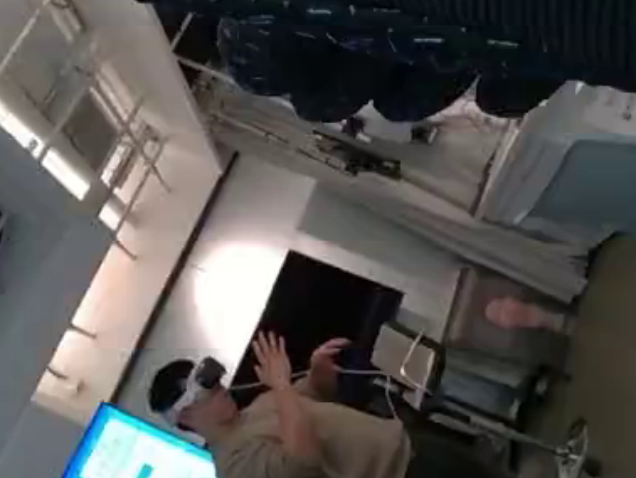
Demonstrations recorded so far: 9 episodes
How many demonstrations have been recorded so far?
So far, 9 episodes have been recorded.

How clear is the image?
It is rather blurry and low in detail, with a bright glare on the wall.

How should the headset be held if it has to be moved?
Gently, with care for any cables.

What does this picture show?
A tilted view of a room where someone wearing a headset holds both hands up, with a lit screen in the corner and a dark scalloped object along the top edge.

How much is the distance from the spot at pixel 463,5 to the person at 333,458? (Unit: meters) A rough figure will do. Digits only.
1.7

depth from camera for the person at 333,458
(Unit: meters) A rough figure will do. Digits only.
1.7

